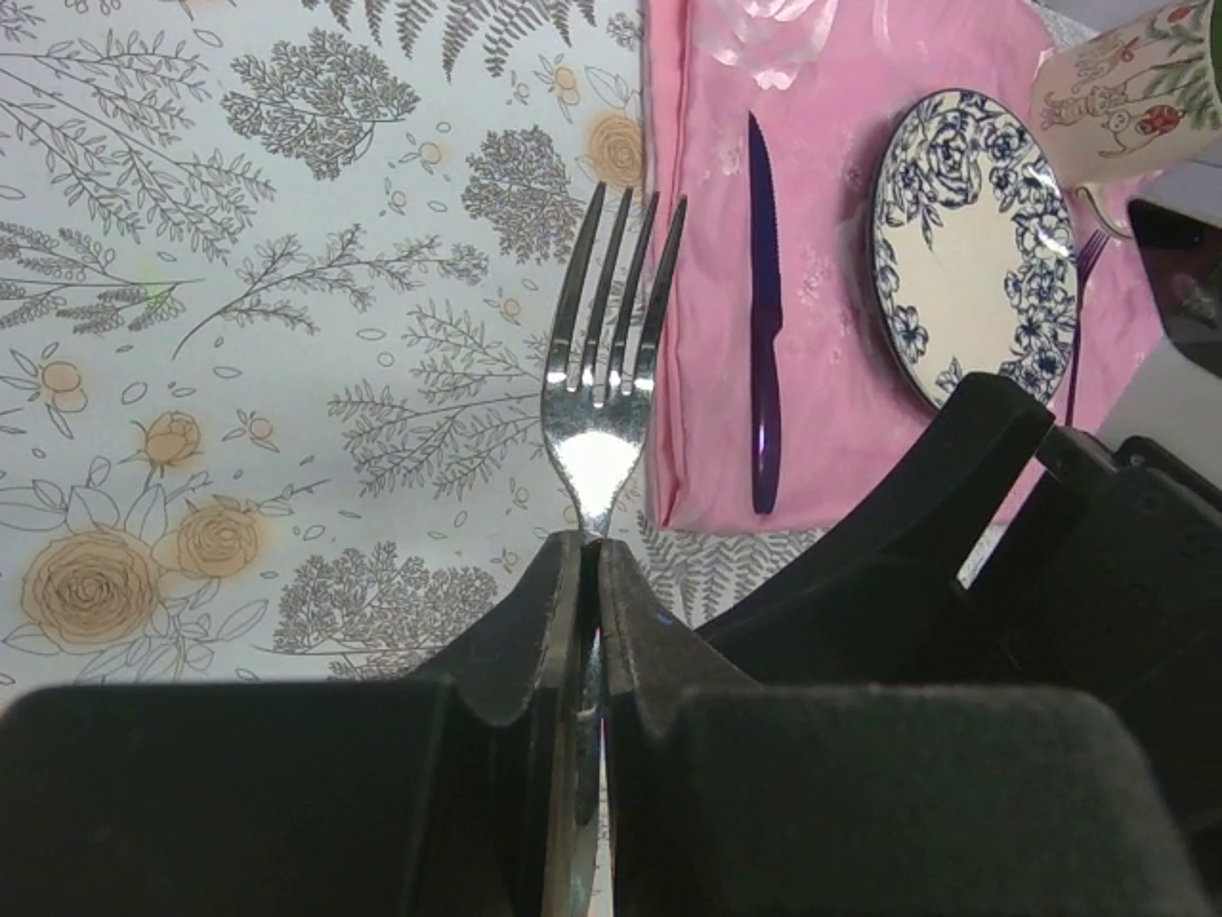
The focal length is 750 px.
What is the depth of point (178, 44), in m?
0.268
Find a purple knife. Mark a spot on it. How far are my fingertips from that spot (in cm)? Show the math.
Where the fingertips would meet: pixel (589, 556), depth: about 14.9 cm
Purple knife: pixel (766, 256), depth: about 40.0 cm
Ahead = object depth - fingertip depth = 40.0 - 14.9 = 25.1 cm
Right of the fingertips: about 9.2 cm
Down from the fingertips: about -12.9 cm
Distance = sqrt(ahead^2 + right^2 + down^2) = sqrt(25.1^2 + 9.2^2 + (-12.9)^2) = 29.7 cm
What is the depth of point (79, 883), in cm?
2.9
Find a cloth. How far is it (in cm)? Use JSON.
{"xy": [850, 411], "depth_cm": 43.1}
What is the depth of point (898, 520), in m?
0.165
